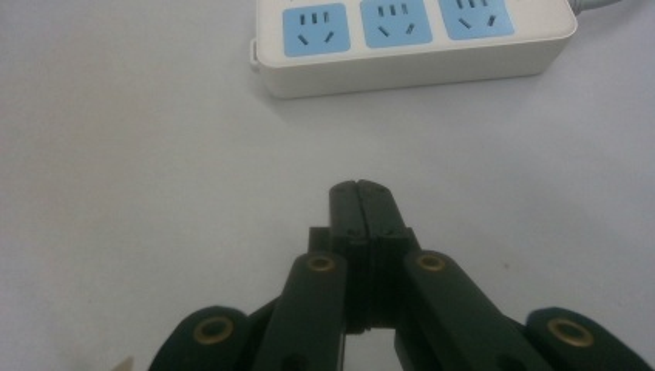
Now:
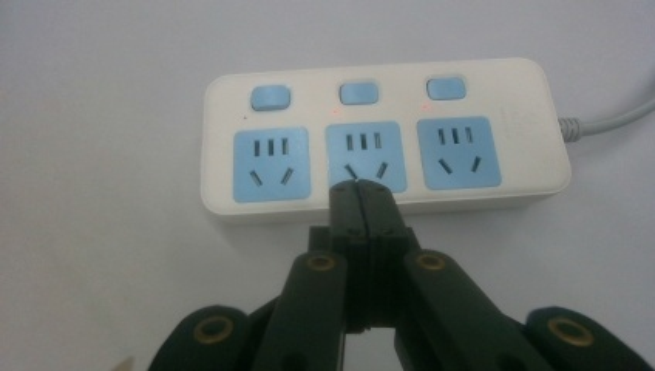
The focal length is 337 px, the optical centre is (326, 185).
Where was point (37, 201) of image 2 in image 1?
[111, 92]
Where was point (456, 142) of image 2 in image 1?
[472, 6]
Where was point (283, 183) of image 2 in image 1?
[326, 41]
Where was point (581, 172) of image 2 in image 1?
[588, 47]
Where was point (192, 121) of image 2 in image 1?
[241, 27]
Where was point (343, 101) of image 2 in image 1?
out of view
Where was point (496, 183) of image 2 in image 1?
[510, 32]
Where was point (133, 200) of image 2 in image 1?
[192, 86]
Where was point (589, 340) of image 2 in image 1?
on the gripper
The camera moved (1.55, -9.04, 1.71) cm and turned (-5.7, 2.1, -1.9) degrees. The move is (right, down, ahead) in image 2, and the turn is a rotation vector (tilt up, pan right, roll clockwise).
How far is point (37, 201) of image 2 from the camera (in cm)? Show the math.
Match in image 1: (111, 92)
Lens distortion: small
Corrected for the turn = (111, 92) rotated by (5.7, -2.1, 1.9) degrees = (89, 44)
Parallax in y = 44 - 201 = -157 px
Pixels from centre = 44 - 185 = -141 px
Depth = (focal length * move down - pixels from centre * move ahead) / parallax = (337 * (-9.04) - (-141) * 1.71) / (-157) = (-3046.48 - (-241.11)) / (-157) = -2805.37 / (-157) = 17.9 cm
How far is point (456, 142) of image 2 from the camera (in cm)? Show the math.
Match in image 1: (472, 6)
Lens distortion: small
Corrected for the turn = (472, 6) rotated by (5.7, -2.1, 1.9) degrees = (472, -31)
Parallax in y = -31 - 142 = -173 px
Pixels from centre = -31 - 185 = -216 px
Depth = (focal length * move down - pixels from centre * move ahead) / parallax = (337 * (-9.04) - (-216) * 1.71) / (-173) = (-3046.48 - (-369.36)) / (-173) = -2677.12 / (-173) = 15.5 cm
